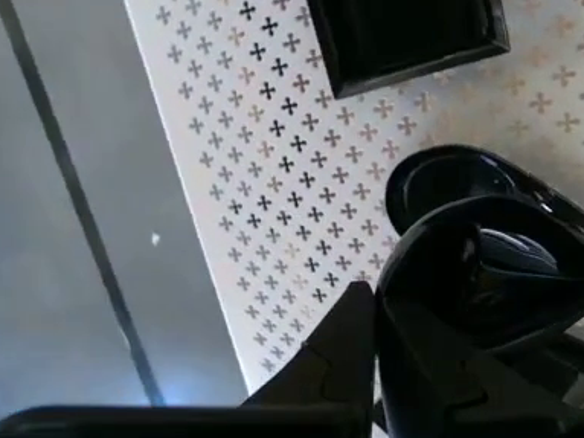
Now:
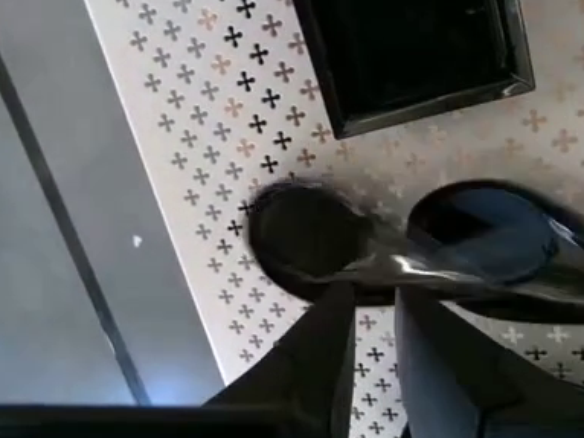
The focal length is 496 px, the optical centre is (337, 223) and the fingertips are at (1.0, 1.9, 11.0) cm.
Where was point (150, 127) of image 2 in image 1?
[171, 94]
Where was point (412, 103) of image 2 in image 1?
[403, 67]
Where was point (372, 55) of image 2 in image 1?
[369, 24]
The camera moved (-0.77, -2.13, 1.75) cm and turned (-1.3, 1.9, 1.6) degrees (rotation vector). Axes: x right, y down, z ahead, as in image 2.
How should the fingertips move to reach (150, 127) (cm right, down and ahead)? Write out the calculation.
Same point in image 1: (171, 94)
Lens distortion: small
With the camera's turn undone = (171, 94) rotated by (1.3, -1.9, -1.6) degrees = (148, 85)
Parallax in y = 85 − 127 = -42 px
Pixels from centre = 85 − 223 = -138 px
Depth = (focal length × move down − pixels from centre × move ahead) / parallax = (496 × (-2.13) − (-138) × 1.75) / (-42) = (-1056.48 − (-241.5)) / (-42) = -814.98 / (-42) = 19.4 cm
Right of the camera = (x − centre x) × depth / focal length = (150 − 337) × 19.4 / 496 = -7.3 cm
Down from the camera = (y − centre y) × depth / focal length = (127 − 223) × 19.4 / 496 = -3.8 cm
Offset = (right, down, depth) − fingertips = (-7.3, -3.8, 19.4) − (1.0, 1.9, 11.0) = (-8.3, -5.7, 8.4) cm
Between the fingers? no
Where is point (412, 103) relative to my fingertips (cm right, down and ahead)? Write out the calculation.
Same point in image 1: (403, 67)
Lens distortion: small
With the camera's turn undone = (403, 67) rotated by (1.3, -1.9, -1.6) degrees = (382, 54)
Parallax in y = 54 − 103 = -49 px
Pixels from centre = 54 − 223 = -169 px
Depth = (focal length × move down − pixels from centre × move ahead) / parallax = (496 × (-2.13) − (-169) × 1.75) / (-49) = (-1056.48 − (-295.75)) / (-49) = -760.73 / (-49) = 15.5 cm
Right of the camera = (x − centre x) × depth / focal length = (412 − 337) × 15.5 / 496 = 2.3 cm
Down from the camera = (y − centre y) × depth / focal length = (103 − 223) × 15.5 / 496 = -3.8 cm
Offset = (right, down, depth) − fingertips = (2.3, -3.8, 15.5) − (1.0, 1.9, 11.0) = (1.3, -5.7, 4.5) cm
Between the fingers? no
